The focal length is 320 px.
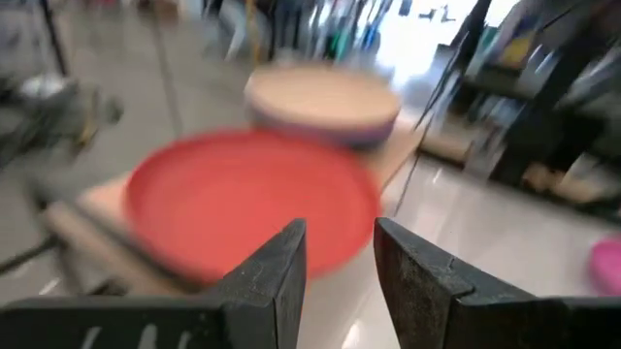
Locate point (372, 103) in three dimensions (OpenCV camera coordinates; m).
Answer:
(0.078, -0.099, 0.418)

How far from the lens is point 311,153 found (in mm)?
330

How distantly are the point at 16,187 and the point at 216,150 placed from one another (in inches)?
78.88

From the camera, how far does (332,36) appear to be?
416.9 centimetres

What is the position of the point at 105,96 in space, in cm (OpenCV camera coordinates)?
(-182.7, -71.2, 273.2)

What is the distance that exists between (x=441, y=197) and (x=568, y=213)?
0.267 meters

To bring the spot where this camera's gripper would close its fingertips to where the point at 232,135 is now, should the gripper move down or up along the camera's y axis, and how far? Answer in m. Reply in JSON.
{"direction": "up", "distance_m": 0.063}

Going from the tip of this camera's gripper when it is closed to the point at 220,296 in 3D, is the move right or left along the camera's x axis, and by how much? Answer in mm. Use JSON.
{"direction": "left", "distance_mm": 27}

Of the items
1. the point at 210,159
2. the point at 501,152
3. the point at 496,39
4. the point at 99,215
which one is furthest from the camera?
the point at 496,39

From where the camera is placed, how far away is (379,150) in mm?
410

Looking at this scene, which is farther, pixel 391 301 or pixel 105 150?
pixel 105 150

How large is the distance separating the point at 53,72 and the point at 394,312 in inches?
140.63

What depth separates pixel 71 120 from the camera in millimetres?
2308

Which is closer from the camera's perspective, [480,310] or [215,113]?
[480,310]

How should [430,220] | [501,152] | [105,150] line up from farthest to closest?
[105,150] → [501,152] → [430,220]

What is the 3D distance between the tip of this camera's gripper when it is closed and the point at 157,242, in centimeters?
14.2

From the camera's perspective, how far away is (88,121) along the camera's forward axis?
2338mm

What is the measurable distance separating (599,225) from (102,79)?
12.281 feet

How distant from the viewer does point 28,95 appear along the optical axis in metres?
2.217

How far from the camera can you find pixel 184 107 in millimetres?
2765

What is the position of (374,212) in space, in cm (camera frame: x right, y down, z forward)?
(5.1, 2.9, 26.2)

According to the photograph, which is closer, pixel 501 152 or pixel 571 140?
pixel 501 152

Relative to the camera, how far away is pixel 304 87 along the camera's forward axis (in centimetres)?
45.0

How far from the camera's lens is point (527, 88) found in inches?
34.53

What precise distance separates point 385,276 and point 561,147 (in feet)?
3.401

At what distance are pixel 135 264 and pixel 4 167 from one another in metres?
2.277

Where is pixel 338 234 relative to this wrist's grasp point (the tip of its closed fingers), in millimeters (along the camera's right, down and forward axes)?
(10, 26, 142)
